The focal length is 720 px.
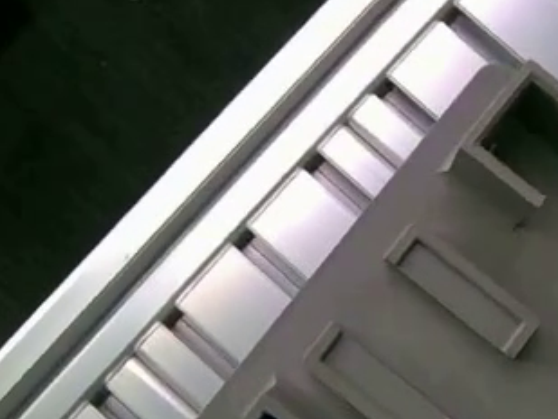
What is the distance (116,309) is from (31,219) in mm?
897

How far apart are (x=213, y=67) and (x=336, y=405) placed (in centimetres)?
91.2

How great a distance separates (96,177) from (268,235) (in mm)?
886

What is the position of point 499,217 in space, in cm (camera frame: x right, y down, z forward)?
(8.1, 0.3, 25.7)

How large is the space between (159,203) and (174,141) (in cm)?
84.1

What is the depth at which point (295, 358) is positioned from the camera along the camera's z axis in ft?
0.856

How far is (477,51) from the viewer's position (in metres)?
0.276

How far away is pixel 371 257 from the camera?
26.2cm

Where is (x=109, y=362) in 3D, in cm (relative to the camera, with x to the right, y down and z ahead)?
(-6.2, 5.7, 27.6)

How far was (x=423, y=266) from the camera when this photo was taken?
0.822 feet

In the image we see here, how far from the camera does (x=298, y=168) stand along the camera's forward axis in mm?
278

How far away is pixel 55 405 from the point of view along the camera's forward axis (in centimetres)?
27.7

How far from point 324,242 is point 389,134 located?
0.159ft

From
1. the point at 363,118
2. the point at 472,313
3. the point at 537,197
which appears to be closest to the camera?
the point at 537,197

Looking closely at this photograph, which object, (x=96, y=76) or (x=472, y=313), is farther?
(x=96, y=76)

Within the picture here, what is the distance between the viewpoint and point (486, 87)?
0.873 feet

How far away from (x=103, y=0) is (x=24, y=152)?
258 millimetres

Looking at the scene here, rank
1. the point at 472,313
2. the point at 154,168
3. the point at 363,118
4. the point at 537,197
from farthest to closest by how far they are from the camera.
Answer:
1. the point at 154,168
2. the point at 363,118
3. the point at 472,313
4. the point at 537,197

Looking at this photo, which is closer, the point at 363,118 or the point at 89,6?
the point at 363,118

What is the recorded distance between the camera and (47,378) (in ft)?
0.927

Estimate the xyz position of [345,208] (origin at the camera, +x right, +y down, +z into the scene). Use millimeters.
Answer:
(26, 0, 273)

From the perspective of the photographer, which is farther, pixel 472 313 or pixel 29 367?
pixel 29 367

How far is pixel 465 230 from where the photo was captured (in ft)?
0.849
